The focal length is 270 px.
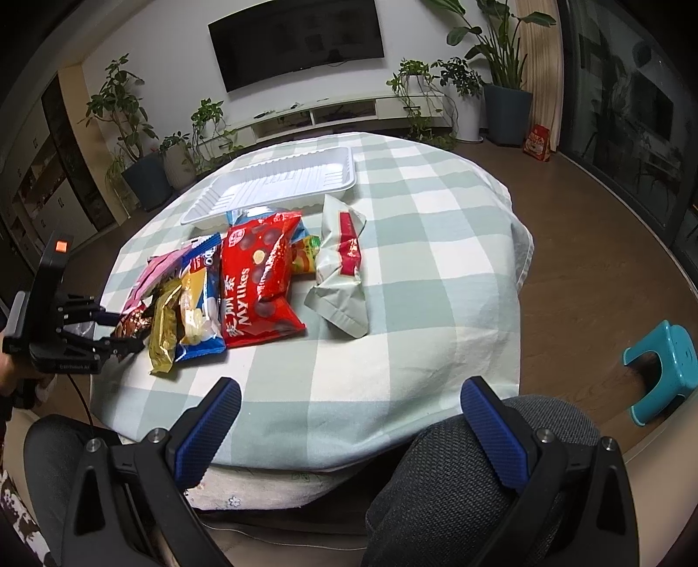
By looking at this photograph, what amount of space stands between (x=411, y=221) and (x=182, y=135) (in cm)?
263.5

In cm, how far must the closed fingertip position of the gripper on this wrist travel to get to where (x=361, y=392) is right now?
5.2

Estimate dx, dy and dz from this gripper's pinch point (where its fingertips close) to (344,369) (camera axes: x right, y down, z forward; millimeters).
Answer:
(-5, 13, 59)

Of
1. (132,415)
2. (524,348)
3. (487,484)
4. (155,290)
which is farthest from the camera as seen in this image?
(524,348)

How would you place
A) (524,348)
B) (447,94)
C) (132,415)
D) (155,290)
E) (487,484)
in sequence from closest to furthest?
(487,484)
(132,415)
(155,290)
(524,348)
(447,94)

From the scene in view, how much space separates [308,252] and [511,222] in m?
0.250

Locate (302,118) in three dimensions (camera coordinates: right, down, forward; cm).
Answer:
(-40.0, -154.6, 185.3)

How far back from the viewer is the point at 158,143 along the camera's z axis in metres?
1.738

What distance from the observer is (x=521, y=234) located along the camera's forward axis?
30.3 cm

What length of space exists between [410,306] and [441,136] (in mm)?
2189

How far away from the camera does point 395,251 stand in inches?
10.48

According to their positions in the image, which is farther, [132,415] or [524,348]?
[524,348]

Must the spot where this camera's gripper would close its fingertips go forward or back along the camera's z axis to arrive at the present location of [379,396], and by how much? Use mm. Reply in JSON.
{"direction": "forward", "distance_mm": 42}

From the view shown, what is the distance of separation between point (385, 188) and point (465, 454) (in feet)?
1.165

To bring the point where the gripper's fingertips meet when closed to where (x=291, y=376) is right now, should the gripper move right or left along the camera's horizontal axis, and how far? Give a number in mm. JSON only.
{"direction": "left", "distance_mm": 45}

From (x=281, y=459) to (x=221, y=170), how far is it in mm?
721

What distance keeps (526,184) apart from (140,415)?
6.265 feet

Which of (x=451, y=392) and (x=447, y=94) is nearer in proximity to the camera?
(x=451, y=392)

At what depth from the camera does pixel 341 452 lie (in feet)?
0.501

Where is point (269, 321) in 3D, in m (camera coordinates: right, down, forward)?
(-0.064, 0.016, 0.206)

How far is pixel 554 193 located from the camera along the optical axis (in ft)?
3.972

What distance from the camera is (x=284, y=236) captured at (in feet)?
0.730

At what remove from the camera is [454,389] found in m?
0.190

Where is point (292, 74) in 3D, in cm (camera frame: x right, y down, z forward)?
(-48.1, -188.7, 158.7)

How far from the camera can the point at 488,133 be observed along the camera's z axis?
1.780 meters

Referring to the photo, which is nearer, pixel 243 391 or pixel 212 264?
pixel 243 391

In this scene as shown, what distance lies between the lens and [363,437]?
16.0 centimetres
